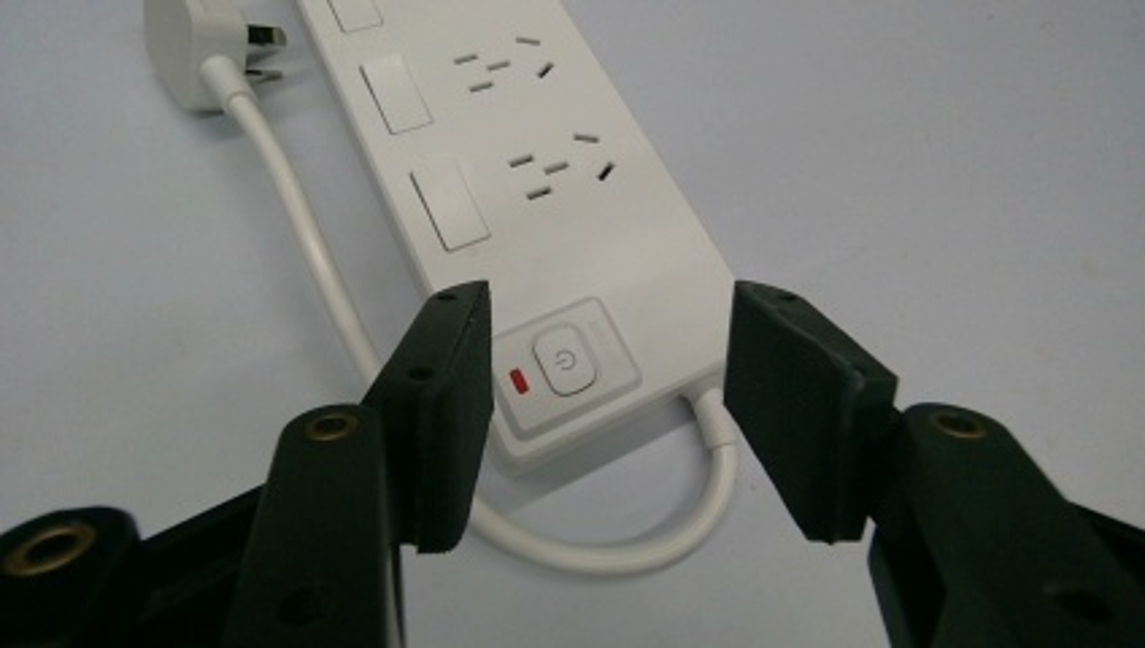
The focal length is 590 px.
> What's the depth to the plug?
(A) 97.4 cm
(B) 55.1 cm
(C) 17.6 cm
(D) 31.2 cm
C
> how wide would u say the power button is
1.4 cm
> The power button is how far from the camera?
(A) 34.3 cm
(B) 15.9 cm
B
